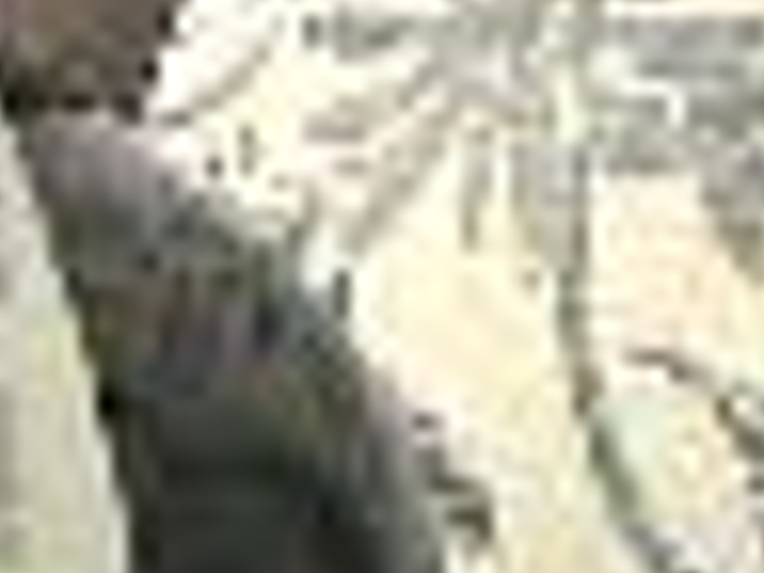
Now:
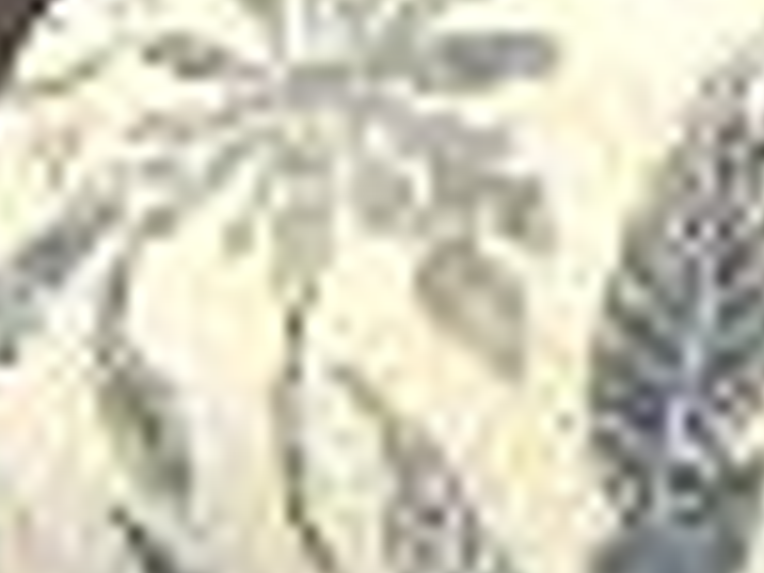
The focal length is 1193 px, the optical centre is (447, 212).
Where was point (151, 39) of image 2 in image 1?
[305, 22]
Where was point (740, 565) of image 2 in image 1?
out of view
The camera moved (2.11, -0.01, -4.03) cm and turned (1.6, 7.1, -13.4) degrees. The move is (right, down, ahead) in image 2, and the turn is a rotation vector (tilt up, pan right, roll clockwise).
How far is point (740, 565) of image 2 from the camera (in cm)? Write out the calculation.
Same point in image 1: out of view, so can't triangulate
Depth by eye ≈ 17.1 cm
